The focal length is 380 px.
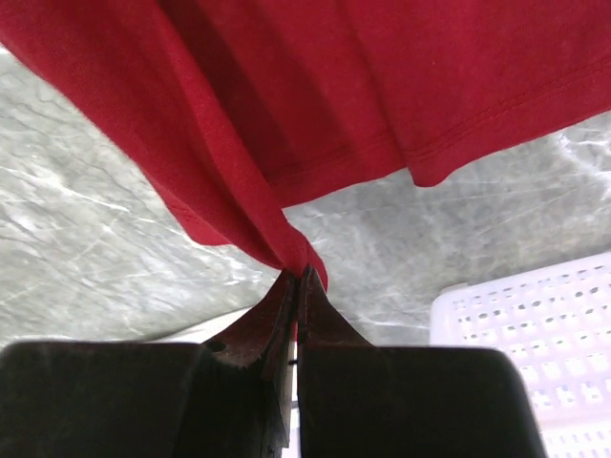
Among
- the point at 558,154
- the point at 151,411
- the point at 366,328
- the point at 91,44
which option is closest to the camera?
the point at 151,411

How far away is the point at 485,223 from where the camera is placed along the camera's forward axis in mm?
218

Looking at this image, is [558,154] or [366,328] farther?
[366,328]

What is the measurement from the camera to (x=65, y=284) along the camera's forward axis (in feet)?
0.81

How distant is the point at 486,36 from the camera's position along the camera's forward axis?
0.456ft

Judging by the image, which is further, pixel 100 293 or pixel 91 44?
pixel 100 293

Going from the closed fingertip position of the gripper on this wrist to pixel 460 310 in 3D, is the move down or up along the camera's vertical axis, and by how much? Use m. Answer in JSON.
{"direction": "down", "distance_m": 0.036}

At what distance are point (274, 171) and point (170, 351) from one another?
0.15 m

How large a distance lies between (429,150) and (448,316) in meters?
0.13

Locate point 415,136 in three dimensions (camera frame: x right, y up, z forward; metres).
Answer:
(0.045, 0.039, 0.163)

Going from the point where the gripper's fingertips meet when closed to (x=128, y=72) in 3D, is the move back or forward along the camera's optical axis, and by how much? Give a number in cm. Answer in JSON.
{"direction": "back", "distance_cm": 2.2}

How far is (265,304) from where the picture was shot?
10.1 centimetres

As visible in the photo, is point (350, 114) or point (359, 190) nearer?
point (350, 114)

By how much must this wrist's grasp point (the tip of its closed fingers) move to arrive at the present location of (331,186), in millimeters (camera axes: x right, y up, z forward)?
(15, 39, 39)

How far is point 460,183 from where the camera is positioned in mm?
195

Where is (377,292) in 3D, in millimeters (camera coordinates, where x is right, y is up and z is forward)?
(46, -46, 266)

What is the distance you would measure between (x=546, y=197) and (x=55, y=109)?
245mm

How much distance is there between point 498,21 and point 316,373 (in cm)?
15.1

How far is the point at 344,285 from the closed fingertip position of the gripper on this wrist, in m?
0.12

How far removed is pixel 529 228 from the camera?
223 millimetres

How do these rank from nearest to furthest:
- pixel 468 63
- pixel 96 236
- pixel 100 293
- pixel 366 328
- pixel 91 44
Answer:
pixel 91 44
pixel 468 63
pixel 96 236
pixel 100 293
pixel 366 328

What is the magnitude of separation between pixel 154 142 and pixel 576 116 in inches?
6.95

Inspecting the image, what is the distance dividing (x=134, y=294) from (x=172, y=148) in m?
0.15

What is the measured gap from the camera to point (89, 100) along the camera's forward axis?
12.7 centimetres

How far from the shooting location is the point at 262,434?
0.216 feet

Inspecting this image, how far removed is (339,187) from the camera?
189 mm

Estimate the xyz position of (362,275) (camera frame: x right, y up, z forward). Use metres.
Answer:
(0.033, -0.032, 0.251)
